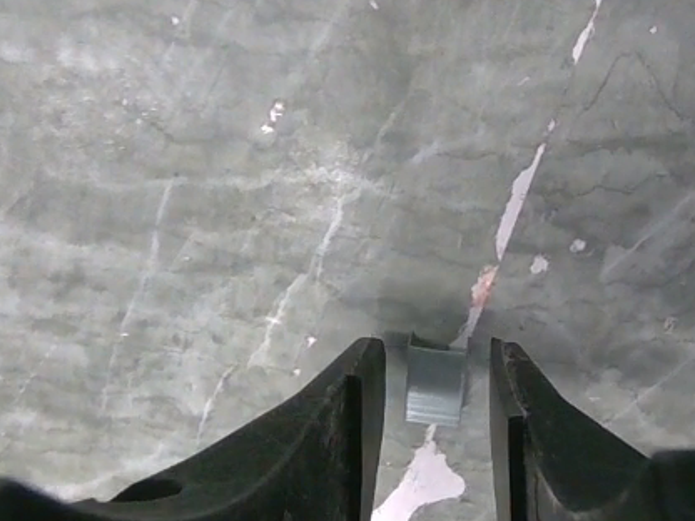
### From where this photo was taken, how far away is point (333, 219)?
0.147 m

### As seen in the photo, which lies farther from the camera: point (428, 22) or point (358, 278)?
point (358, 278)

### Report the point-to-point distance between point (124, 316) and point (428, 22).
0.092 m

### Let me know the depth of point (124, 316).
0.167 m

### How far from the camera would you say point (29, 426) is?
0.188 m

